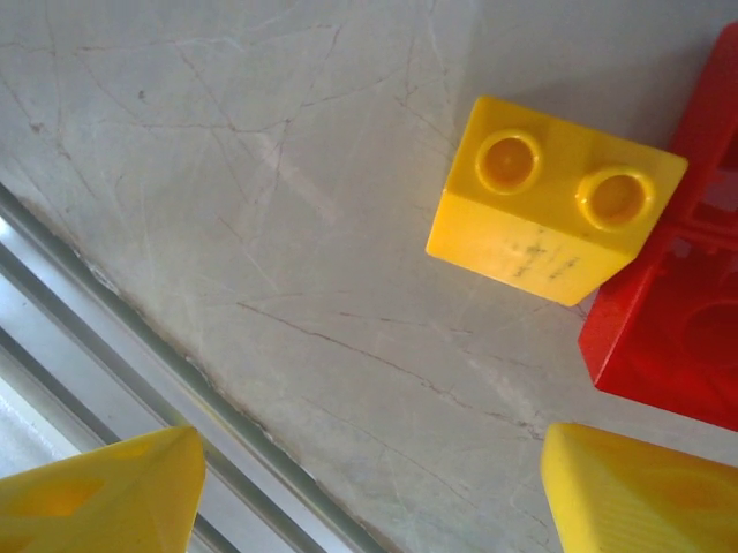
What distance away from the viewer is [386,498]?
0.438ft

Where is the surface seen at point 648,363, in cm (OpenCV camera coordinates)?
(5.0, 1.5, 7.9)

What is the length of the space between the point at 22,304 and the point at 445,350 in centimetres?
13.8

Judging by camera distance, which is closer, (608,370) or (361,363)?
(608,370)

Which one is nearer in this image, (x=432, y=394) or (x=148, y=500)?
(x=148, y=500)

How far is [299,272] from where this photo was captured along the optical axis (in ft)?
0.385

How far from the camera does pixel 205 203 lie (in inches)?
4.65

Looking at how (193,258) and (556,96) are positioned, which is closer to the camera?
(556,96)

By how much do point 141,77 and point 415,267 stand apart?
83mm

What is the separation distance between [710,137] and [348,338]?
0.279 feet

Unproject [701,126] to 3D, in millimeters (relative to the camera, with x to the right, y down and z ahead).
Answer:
(56, -25, 74)

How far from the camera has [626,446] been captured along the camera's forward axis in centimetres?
7.7

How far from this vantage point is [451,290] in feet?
0.355

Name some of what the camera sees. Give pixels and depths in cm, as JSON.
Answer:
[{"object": "two-stud yellow brick", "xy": [554, 198], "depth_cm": 6.7}, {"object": "red brick", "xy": [675, 300], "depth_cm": 7.5}, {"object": "metal rail", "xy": [115, 346], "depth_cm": 14.1}]

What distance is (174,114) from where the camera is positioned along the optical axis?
112mm

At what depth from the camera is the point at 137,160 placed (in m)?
0.120

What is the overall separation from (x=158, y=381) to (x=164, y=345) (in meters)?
0.013

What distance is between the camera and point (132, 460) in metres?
0.075
